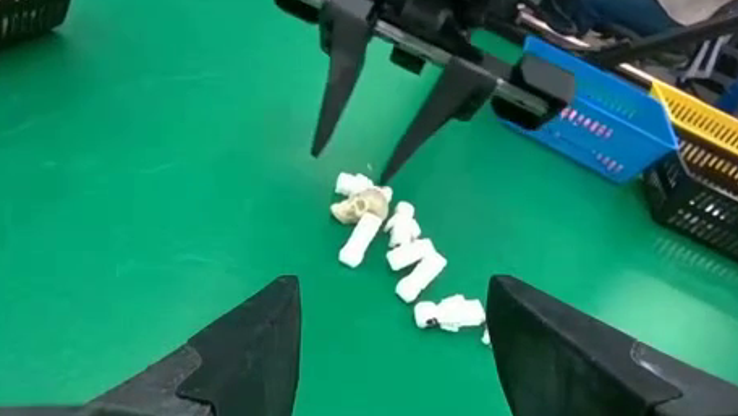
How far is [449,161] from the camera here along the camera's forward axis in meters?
0.437

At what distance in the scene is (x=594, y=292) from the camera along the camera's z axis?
1.222ft

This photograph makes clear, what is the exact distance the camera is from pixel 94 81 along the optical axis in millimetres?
328

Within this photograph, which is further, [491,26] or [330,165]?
[491,26]

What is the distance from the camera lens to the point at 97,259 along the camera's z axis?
0.738 ft

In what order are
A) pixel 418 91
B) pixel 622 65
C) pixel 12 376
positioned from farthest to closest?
1. pixel 622 65
2. pixel 418 91
3. pixel 12 376

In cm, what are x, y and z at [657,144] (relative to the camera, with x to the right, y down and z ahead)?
(26.2, -5.7, 48.6)

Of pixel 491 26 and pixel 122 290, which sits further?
pixel 491 26

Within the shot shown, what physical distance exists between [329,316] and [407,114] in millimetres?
263

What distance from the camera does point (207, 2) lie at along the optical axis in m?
0.495

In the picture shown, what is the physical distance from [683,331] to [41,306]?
1.307 ft

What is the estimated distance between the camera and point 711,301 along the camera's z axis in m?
0.431

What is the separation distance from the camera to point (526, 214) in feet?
1.378

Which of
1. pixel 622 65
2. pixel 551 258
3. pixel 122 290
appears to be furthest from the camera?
pixel 622 65

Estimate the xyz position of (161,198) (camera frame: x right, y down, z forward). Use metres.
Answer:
(-0.109, -0.005, 0.271)

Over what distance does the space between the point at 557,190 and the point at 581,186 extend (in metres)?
0.044

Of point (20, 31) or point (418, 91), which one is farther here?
point (418, 91)

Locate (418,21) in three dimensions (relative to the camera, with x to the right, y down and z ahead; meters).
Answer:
(0.027, -0.103, 0.289)

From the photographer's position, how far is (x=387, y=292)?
0.285m

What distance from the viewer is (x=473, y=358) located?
27.2 centimetres

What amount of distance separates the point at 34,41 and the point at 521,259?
0.360 meters

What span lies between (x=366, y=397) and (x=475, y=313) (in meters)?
0.086

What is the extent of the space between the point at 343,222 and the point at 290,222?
0.035 meters
